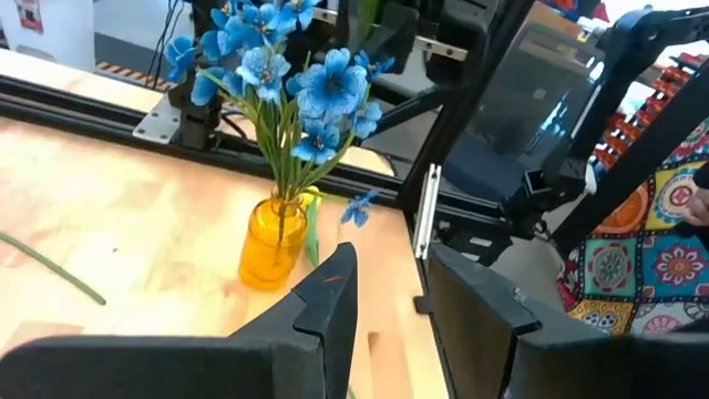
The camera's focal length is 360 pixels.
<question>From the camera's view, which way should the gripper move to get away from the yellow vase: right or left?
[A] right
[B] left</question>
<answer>A</answer>
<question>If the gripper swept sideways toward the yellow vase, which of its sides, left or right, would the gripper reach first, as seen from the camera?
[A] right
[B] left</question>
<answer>A</answer>
